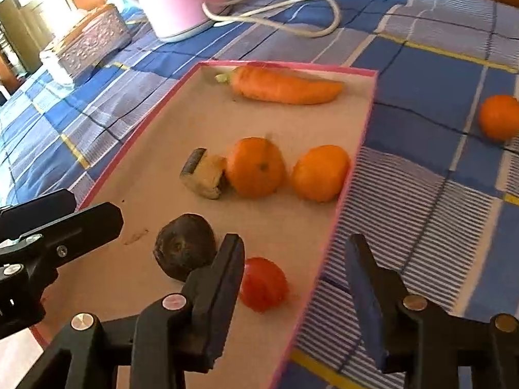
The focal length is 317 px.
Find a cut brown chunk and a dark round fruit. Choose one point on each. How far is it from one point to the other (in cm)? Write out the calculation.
Cut brown chunk: at (204, 174), depth ≈ 21.5 cm
Dark round fruit: at (185, 247), depth ≈ 17.9 cm
Gap in the image plane ≈ 4.3 cm
Depth gap = 21.5 − 17.9 = 3.6 cm
Distance = √(gap in the image plane² + depth gap²) = √(4.3² + 3.6²) = 5.6 cm
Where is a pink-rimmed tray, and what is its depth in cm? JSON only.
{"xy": [355, 159], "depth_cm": 19.5}
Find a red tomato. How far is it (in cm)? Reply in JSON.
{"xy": [264, 284], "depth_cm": 15.9}
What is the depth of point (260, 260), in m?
0.17
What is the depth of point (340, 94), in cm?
27.7
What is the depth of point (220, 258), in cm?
10.1
